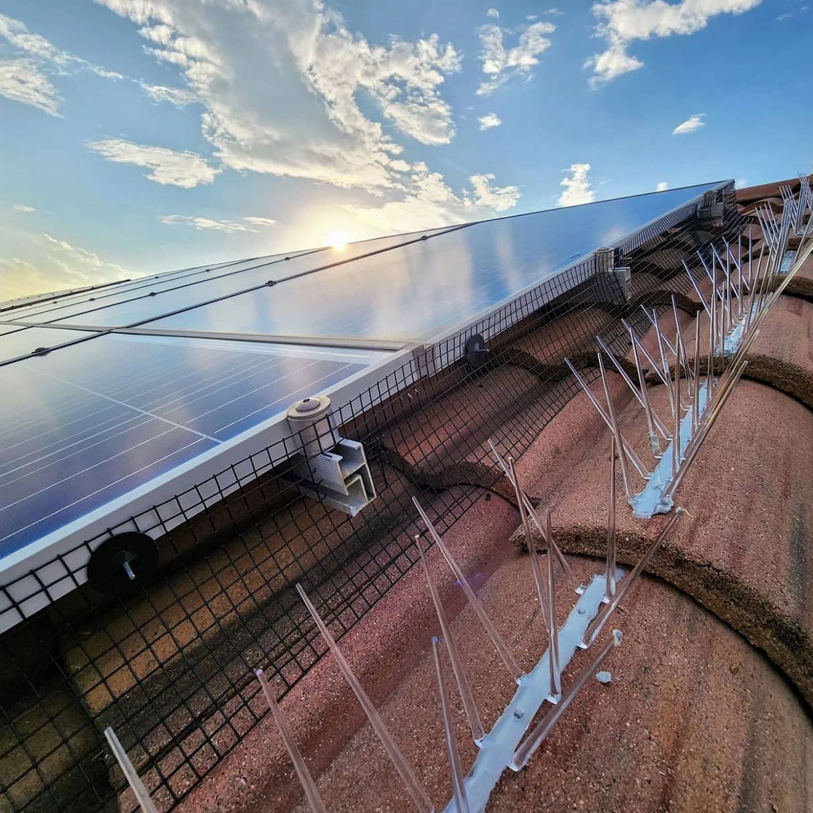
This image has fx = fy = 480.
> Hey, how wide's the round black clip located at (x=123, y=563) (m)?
approx. 0.043 m
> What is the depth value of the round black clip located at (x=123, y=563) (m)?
approx. 0.270 m
